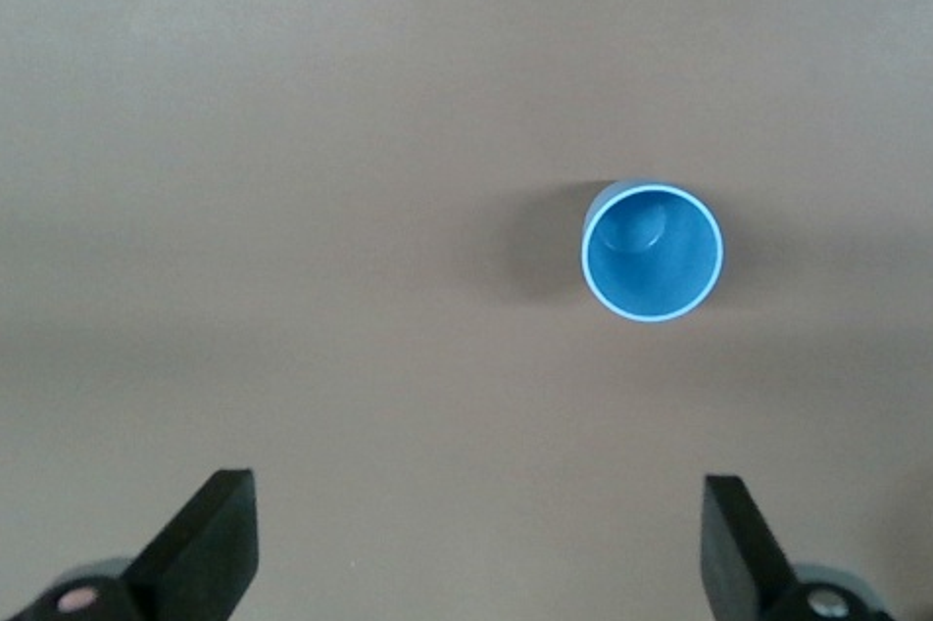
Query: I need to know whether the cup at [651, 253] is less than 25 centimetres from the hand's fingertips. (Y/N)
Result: N
